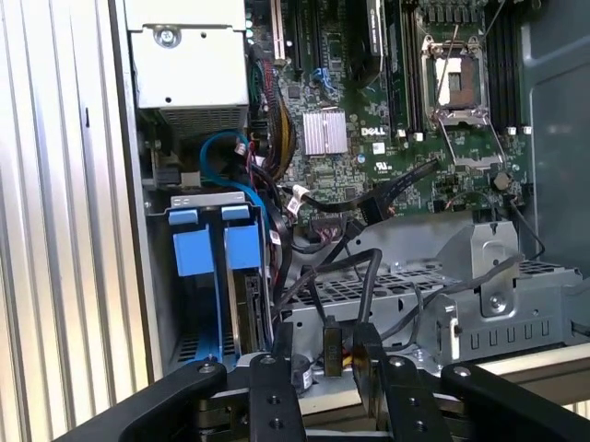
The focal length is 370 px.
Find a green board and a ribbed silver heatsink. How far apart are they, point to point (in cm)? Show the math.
Green board: at (369, 176), depth ≈ 38.2 cm
Ribbed silver heatsink: at (325, 132), depth ≈ 36.3 cm
Offset in the image plane ≈ 6.3 cm
Depth offset = 38.2 − 36.3 = 1.9 cm
Straight-line distance = √(offset in the image plane² + depth offset²) = √(6.3² + 1.9²) = 6.6 cm
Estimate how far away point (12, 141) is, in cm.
33.4
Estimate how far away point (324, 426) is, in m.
0.226
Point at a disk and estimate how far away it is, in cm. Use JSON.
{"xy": [246, 312], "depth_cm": 23.2}
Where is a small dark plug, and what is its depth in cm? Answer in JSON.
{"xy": [332, 346], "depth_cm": 15.8}
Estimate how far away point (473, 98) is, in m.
0.398
